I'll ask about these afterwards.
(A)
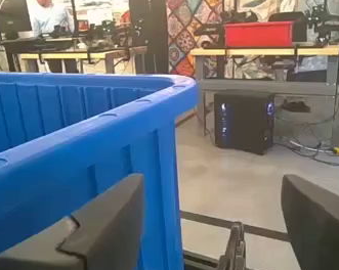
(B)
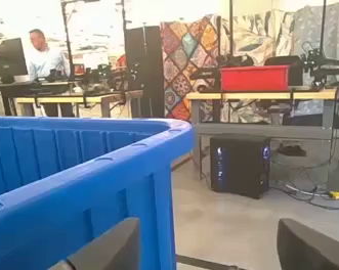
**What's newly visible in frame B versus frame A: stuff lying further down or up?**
up

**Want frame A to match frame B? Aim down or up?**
up

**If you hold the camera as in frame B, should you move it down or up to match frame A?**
down

